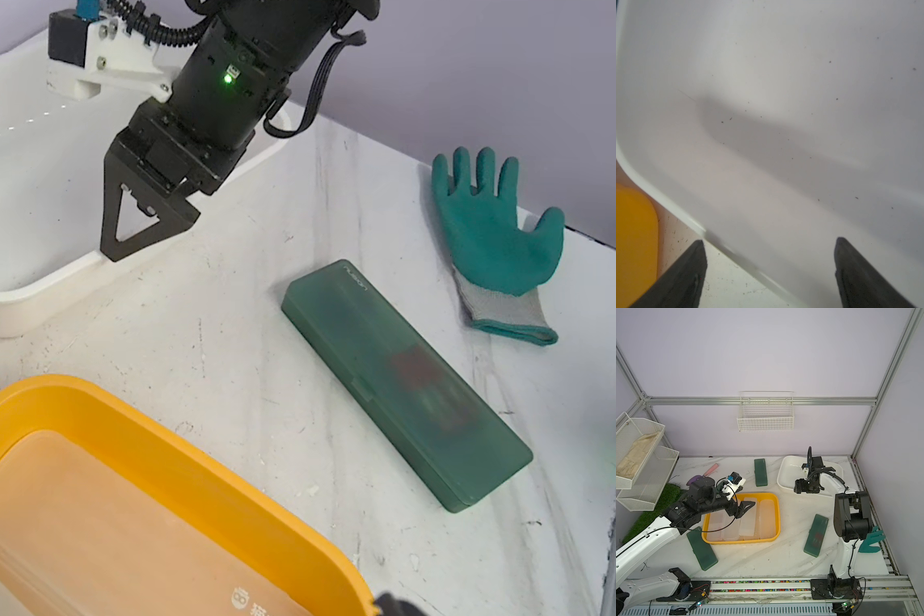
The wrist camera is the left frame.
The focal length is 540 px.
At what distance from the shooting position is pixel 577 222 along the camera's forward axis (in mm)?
746

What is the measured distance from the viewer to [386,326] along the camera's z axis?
0.481 meters

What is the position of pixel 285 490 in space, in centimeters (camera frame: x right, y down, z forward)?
(-1.8, 12.1, 39.7)

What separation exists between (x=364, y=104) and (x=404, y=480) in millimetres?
460

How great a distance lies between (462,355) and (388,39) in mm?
357

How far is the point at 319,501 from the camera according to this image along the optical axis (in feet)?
1.315

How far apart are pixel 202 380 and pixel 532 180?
479mm

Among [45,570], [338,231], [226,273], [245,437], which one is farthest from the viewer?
[338,231]

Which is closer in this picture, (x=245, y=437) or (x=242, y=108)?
(x=242, y=108)

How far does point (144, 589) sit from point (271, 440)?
14.8cm

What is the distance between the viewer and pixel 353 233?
57.8 cm

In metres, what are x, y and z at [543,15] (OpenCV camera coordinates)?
(0.208, -0.262, 0.630)

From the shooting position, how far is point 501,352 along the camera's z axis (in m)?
0.542

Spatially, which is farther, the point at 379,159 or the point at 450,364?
the point at 379,159

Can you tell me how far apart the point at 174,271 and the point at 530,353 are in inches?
12.23

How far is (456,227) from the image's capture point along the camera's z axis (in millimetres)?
600

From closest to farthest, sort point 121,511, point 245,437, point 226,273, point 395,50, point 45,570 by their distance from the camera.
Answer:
point 45,570 < point 121,511 < point 245,437 < point 226,273 < point 395,50

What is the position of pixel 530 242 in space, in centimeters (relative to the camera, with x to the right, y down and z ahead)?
(19.5, -5.7, 61.4)

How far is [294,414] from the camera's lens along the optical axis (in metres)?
0.436

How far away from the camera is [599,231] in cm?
74.5

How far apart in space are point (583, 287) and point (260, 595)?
442 millimetres

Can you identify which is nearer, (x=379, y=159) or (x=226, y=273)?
(x=226, y=273)

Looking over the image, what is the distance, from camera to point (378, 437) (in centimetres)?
45.0
